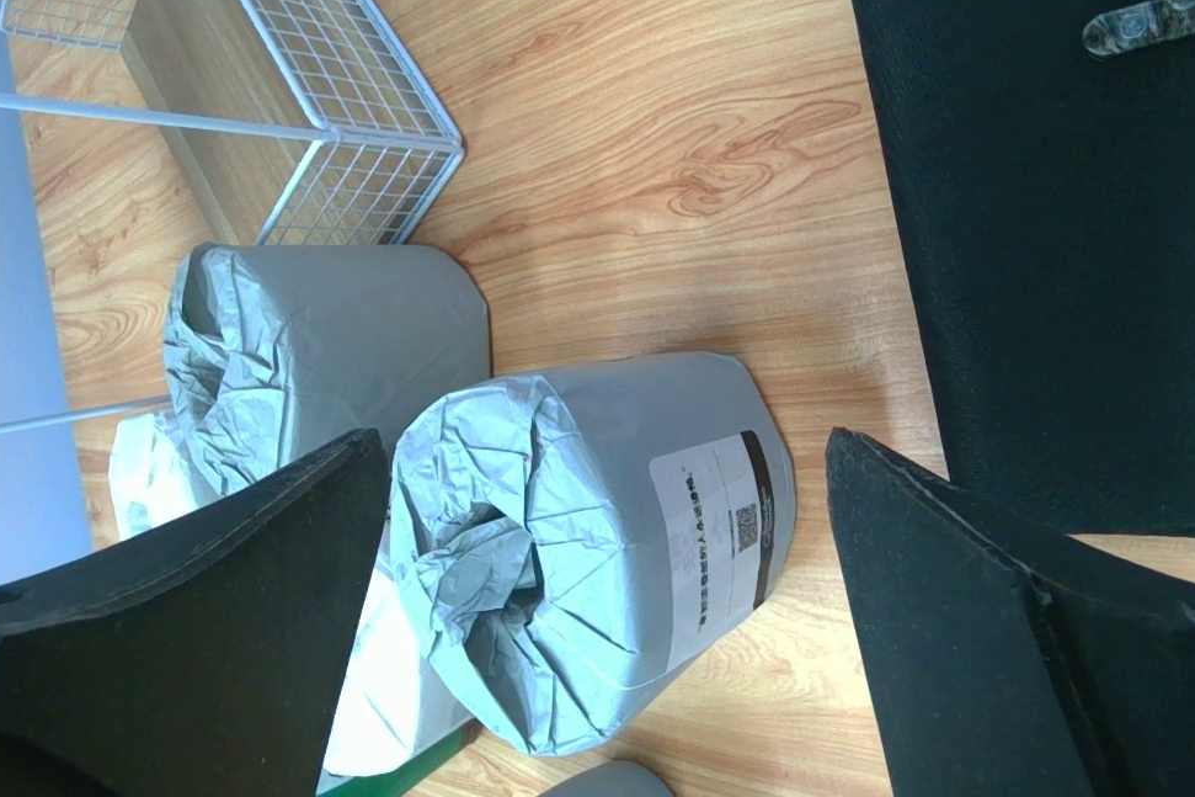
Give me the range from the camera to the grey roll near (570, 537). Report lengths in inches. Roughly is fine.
Approx. 9 inches.
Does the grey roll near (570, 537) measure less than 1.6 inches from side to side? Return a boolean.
False
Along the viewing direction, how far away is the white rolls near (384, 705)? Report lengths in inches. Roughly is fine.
Approx. 11 inches.
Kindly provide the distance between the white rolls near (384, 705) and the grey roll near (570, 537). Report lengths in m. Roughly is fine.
Approx. 0.12 meters.
